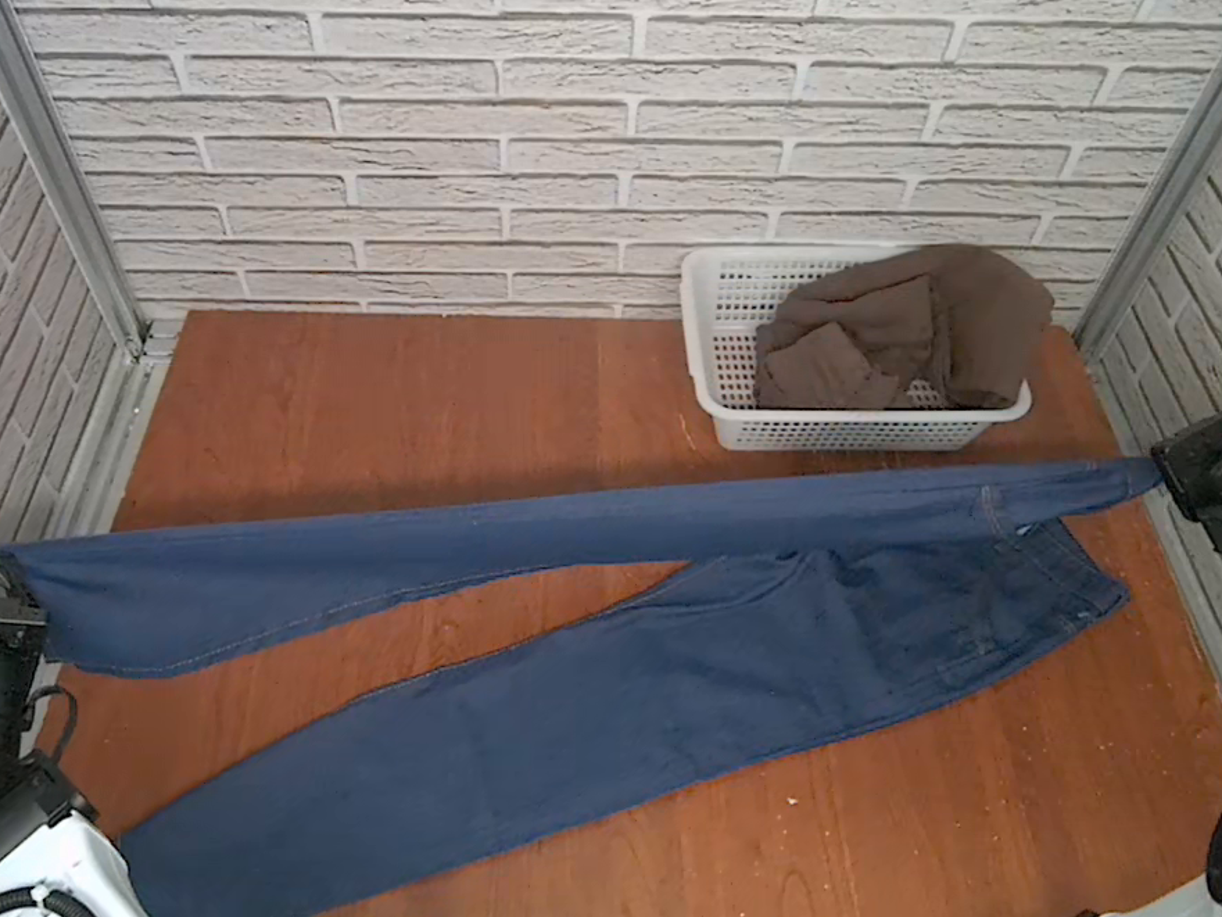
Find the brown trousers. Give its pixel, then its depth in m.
(942, 326), 1.139 m
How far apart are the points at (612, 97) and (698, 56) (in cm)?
9.7
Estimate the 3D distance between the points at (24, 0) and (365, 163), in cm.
34.9
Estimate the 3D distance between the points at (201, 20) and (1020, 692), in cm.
101.5
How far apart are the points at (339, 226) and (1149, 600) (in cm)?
96.4
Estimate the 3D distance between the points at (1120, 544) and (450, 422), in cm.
73.5
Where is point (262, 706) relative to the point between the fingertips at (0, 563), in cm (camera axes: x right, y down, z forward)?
14.3, 15.6, 17.8
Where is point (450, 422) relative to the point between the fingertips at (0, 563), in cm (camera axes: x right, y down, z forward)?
29.1, -11.1, 39.5
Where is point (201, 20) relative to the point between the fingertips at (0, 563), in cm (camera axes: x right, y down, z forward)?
7.0, -50.0, 22.2
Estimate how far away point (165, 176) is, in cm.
111.5
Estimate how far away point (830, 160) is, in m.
1.108
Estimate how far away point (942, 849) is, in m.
0.860
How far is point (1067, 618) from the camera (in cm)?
98.1
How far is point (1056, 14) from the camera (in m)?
0.980
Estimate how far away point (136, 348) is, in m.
1.252
